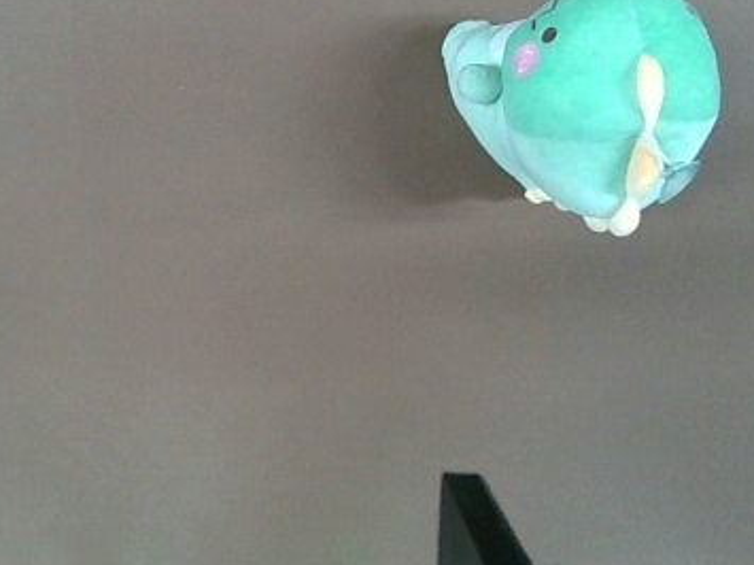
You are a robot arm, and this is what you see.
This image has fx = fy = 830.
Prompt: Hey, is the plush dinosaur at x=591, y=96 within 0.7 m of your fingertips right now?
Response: Yes

